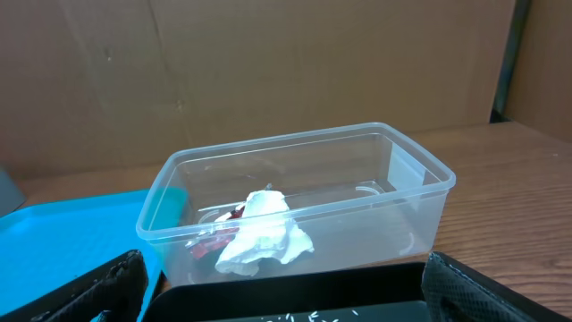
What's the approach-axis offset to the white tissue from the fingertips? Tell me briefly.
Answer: 15.6 centimeters along the approach axis.
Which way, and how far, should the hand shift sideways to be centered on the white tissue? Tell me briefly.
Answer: From here, 1.1 centimeters left.
